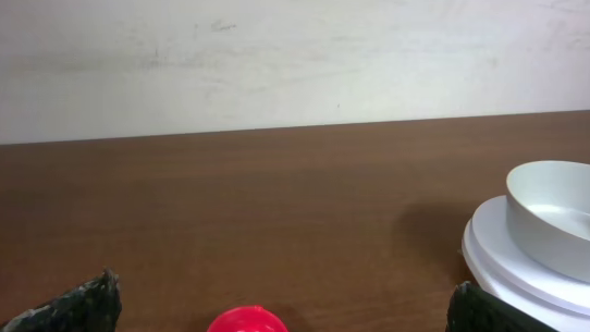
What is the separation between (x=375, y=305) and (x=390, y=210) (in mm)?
138

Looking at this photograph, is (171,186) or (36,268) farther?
(171,186)

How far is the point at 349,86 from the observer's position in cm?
60.6

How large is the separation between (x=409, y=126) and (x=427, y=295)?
377 millimetres

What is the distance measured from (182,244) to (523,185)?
0.332m

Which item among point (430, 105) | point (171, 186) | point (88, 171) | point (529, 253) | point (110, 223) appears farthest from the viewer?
point (430, 105)

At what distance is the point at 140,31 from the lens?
0.538 m

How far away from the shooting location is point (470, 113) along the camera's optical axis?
0.650 metres

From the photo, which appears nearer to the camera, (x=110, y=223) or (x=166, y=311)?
(x=166, y=311)

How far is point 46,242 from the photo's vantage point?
37.1 cm

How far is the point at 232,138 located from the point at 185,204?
0.189 meters

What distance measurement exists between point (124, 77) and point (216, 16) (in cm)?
17.8

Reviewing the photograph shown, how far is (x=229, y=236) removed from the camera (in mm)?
375

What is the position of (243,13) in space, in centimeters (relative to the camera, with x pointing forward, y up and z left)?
(54.0, 23.1, 7.9)

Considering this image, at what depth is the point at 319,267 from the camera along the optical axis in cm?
33.3

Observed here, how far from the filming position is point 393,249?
35.2 centimetres

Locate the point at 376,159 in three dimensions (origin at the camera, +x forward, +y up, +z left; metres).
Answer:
(0.519, 0.009, -0.118)

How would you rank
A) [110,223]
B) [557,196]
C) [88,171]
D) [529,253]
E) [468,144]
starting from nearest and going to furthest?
[529,253], [557,196], [110,223], [88,171], [468,144]

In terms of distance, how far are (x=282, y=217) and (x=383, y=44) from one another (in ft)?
1.144

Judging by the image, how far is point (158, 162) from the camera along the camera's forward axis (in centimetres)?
52.2

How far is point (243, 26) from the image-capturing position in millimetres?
549

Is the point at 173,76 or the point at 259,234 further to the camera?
the point at 173,76

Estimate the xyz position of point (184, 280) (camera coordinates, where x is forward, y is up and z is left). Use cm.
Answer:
(32.2, -10.6, 10.2)
